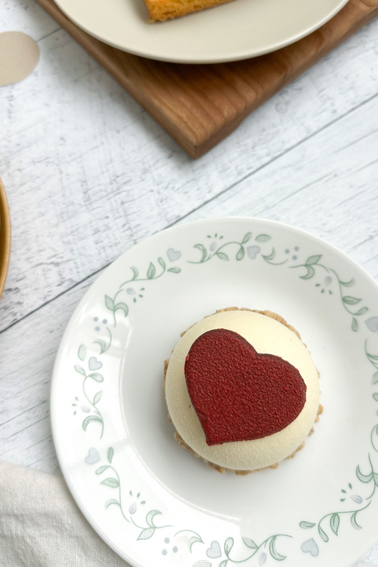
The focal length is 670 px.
estimated 3D distance, the red velvet crumb heart located at (241, 388) to the white mousse dome located at (262, 343) - 2.5 centimeters
object width the red velvet crumb heart - 5.4 centimeters
the round cake located at (241, 389) - width - 7.2 centimeters
the white mousse dome breadth - 7.1 centimeters
the crumb base of cake located at (208, 462) est. width - 7.8 centimeters
